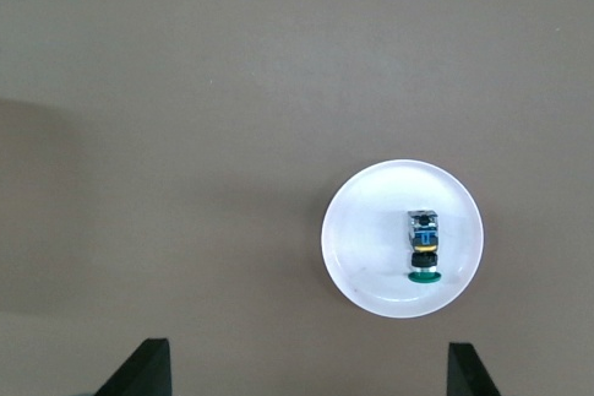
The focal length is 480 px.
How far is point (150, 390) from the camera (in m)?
0.135
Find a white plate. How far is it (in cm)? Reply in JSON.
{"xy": [368, 251], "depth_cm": 55.8}
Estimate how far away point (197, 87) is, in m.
0.546
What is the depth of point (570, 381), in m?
0.576
